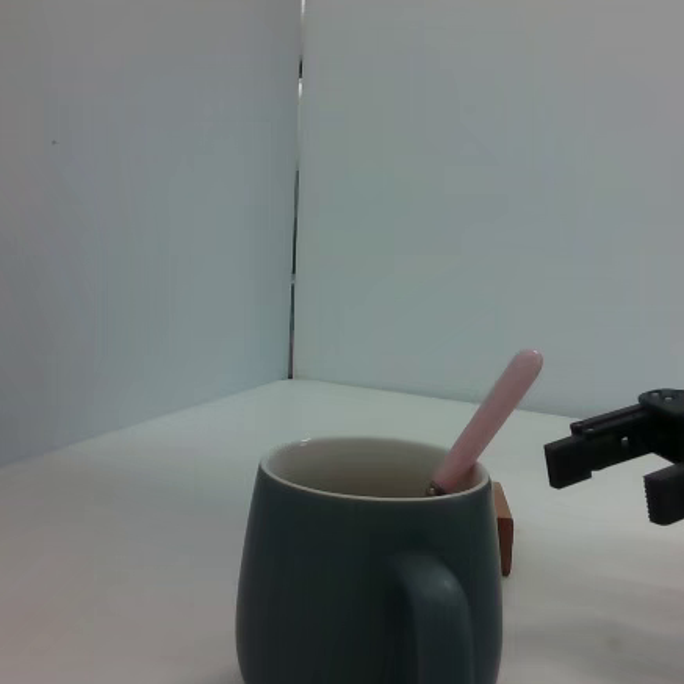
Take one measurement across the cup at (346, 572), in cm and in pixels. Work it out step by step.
Physical span: about 8.6 cm
Edge pixels: (241, 572), (500, 572)
Span in the image = 500 - 241 = 259 px
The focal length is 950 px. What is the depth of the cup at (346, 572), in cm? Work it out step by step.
Depth = focal length * physical span / span in the image = 950 * 8.6 / 259 = 31.5 cm
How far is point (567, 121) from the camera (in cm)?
79.9
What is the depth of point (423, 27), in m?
0.84
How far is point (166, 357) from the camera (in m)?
0.77
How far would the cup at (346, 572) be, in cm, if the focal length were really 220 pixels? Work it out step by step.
Depth = focal length * physical span / span in the image = 220 * 8.6 / 259 = 7.3 cm
